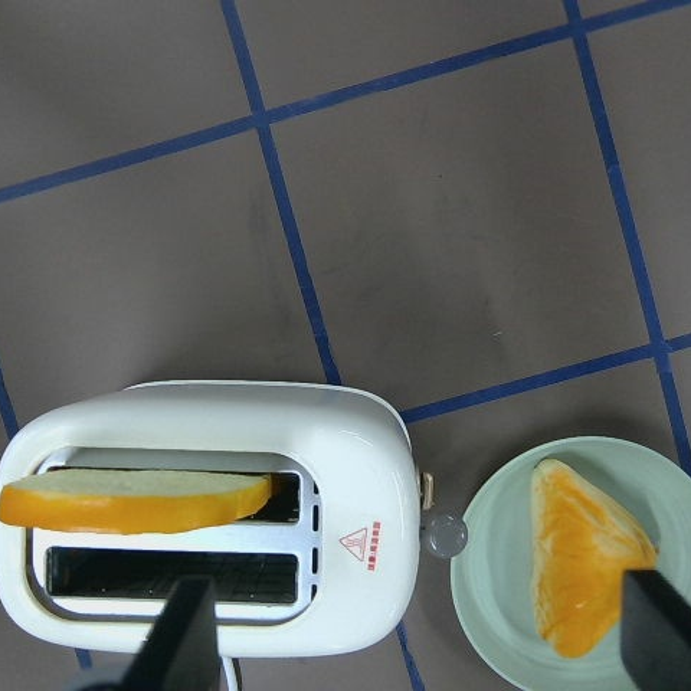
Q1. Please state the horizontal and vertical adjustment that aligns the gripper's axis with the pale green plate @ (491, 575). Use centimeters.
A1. Right by 8.3 centimeters / down by 15.3 centimeters

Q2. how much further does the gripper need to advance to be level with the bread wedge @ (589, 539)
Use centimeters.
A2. About 28.8 centimeters

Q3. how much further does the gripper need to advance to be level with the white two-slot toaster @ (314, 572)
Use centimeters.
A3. About 17.8 centimeters

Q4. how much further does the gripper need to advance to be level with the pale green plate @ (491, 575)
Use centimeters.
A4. About 33.0 centimeters

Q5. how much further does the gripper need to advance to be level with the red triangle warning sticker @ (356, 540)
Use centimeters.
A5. About 17.3 centimeters

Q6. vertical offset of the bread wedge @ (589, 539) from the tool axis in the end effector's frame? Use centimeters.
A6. Down by 10.7 centimeters

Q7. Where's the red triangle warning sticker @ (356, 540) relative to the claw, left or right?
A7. Left

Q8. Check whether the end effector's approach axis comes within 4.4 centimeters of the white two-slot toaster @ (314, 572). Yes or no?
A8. No

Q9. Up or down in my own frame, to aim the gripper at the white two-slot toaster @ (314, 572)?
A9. Down

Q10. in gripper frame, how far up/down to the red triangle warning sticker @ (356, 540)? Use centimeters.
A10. Down by 6.0 centimeters

